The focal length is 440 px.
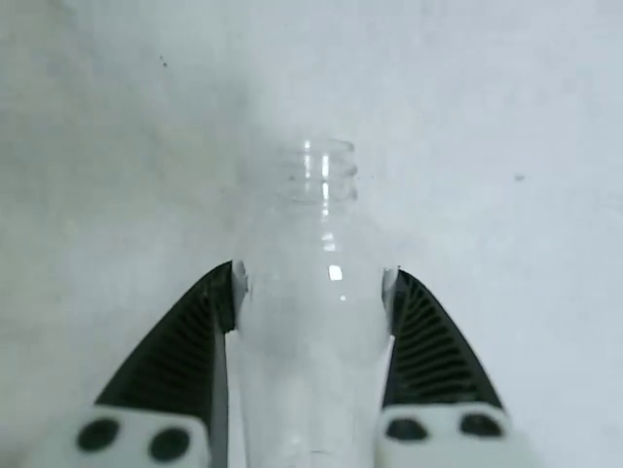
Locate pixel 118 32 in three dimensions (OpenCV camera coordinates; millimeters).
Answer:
(-64, -64, 139)

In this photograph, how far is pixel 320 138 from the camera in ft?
0.492

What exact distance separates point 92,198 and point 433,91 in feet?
0.406

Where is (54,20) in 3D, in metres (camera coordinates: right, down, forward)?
(-0.084, -0.067, 0.138)

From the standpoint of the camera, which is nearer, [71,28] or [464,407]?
[464,407]

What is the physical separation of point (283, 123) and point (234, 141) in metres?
0.018

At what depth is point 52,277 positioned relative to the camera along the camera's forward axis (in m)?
0.165

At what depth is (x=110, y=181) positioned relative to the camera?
15.4cm

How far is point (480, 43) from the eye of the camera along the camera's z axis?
0.468 ft

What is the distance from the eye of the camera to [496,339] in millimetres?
177

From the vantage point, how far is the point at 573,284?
0.171m

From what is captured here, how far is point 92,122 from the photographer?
0.148 metres

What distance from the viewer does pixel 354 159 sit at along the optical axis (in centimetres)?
15.3

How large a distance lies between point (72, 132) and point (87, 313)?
6.8cm

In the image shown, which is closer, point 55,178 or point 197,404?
point 197,404

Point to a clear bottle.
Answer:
(327, 223)

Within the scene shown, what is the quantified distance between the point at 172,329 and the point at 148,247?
0.219 ft

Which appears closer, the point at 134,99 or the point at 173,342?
the point at 173,342
